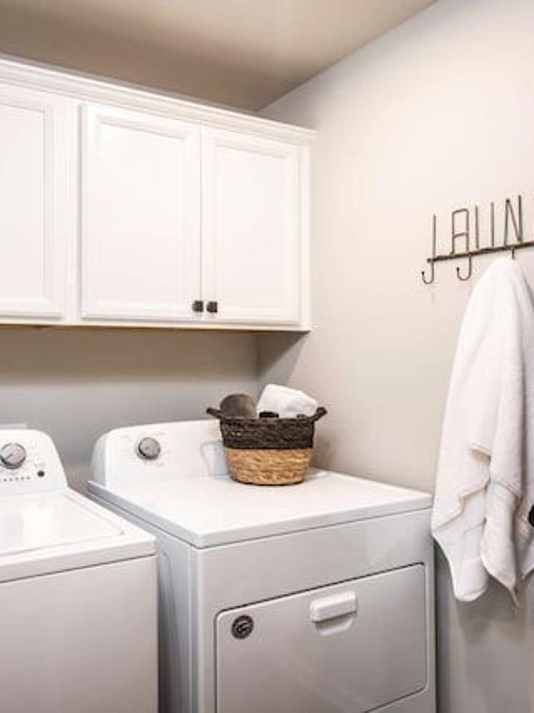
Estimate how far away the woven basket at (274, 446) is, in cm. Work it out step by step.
Edges: (206, 410), (326, 410)
True size ≈ 37.3 cm
Size in the image = 326 - 206 = 120 px
Focal length ≈ 620 px
Depth = focal length · true size / size in the image = 620 · 37.3 / 120 = 192.7 cm
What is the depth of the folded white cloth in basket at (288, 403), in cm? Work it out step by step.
Edges: (259, 396), (318, 408)
True size ≈ 19.7 cm
Size in the image = √((318 - 259)² + (408 - 396)²) = 60 px
Depth = focal length · true size / size in the image = 620 · 19.7 / 60 = 203.6 cm
